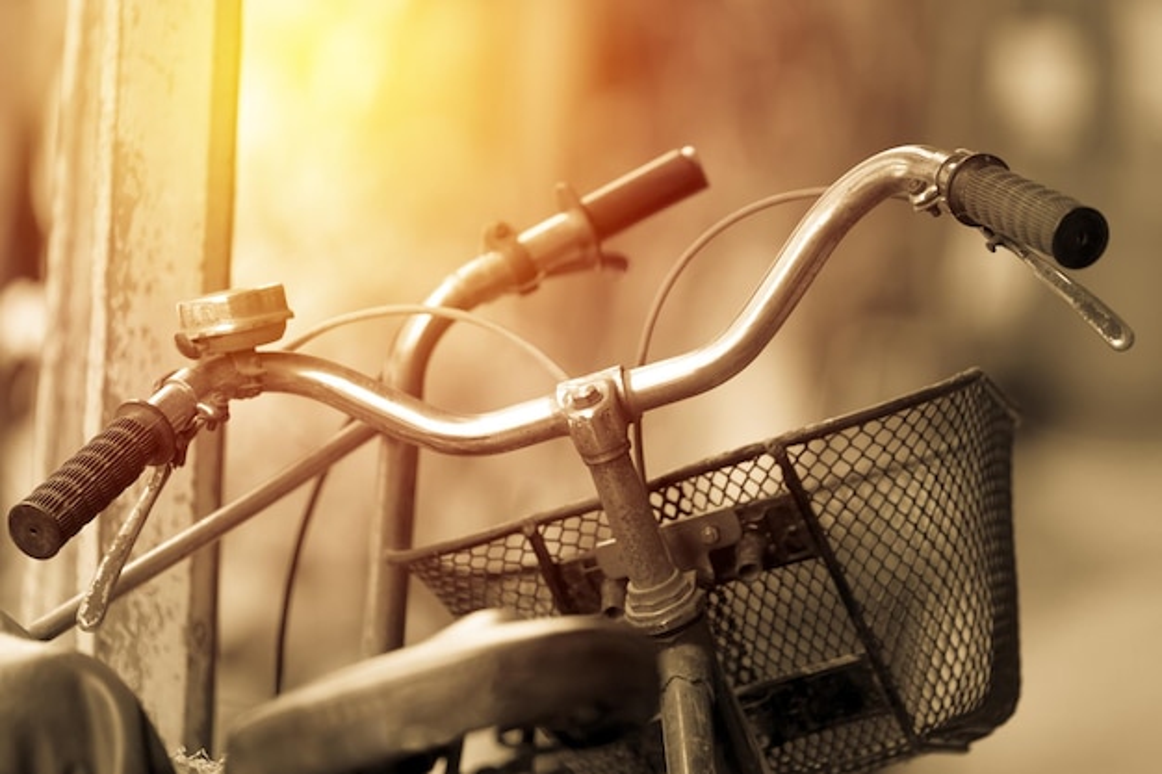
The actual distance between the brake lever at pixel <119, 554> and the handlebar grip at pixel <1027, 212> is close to 19.5 inches.
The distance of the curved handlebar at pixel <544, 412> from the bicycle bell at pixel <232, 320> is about 7.3 inches.
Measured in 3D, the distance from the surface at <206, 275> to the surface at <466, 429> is 15.7 inches.
